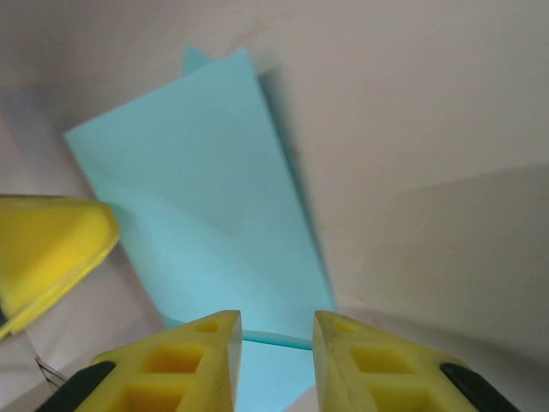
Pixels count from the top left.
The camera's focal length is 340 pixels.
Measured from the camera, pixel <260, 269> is 12.4 centimeters away.
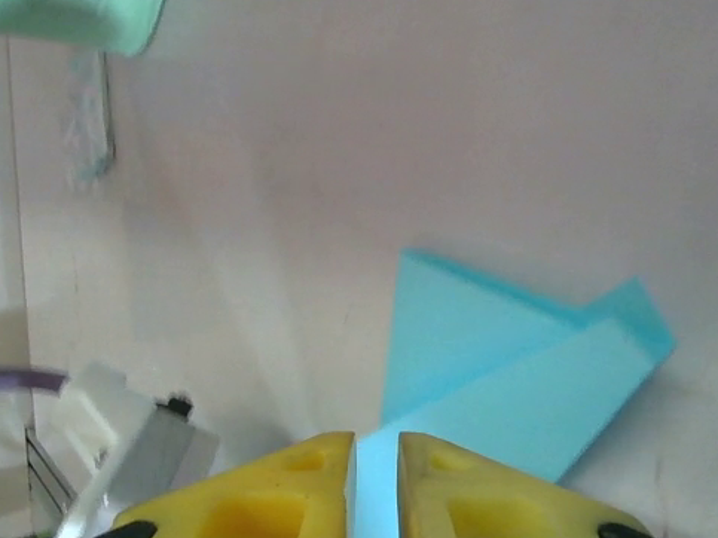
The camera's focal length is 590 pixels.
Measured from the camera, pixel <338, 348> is 21.6 centimeters away.
